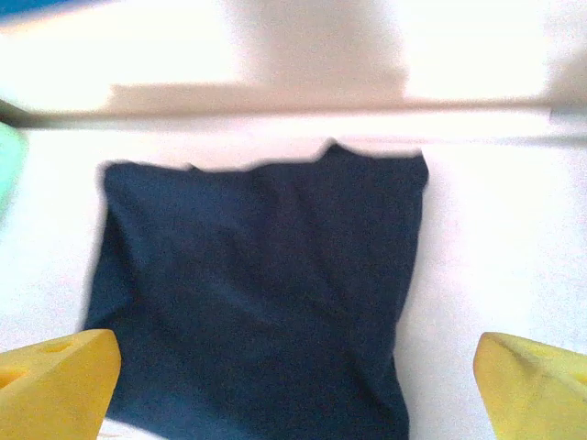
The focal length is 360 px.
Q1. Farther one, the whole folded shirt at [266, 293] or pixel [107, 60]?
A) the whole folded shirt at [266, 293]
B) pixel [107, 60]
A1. B

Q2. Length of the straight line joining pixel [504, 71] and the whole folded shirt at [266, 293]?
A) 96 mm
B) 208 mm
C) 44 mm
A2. B

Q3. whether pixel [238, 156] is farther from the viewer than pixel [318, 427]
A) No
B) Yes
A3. B

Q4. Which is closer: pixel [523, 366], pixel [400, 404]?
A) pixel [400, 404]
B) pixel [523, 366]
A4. B

